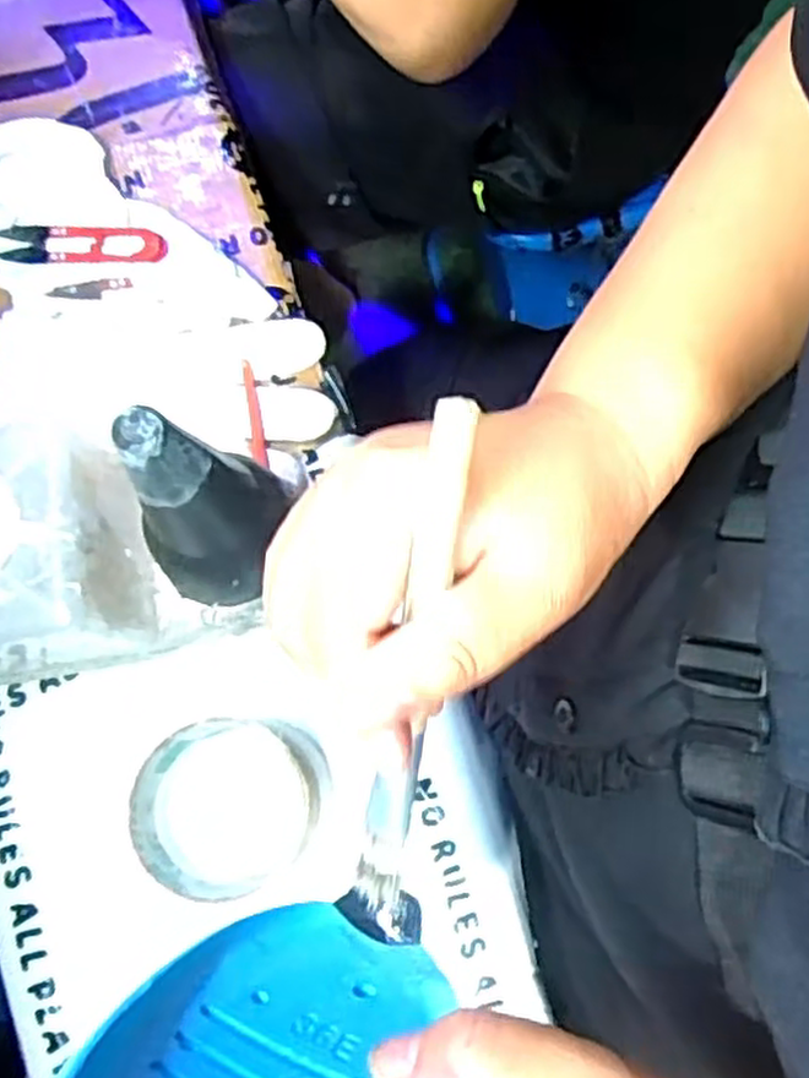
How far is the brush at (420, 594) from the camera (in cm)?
23.6
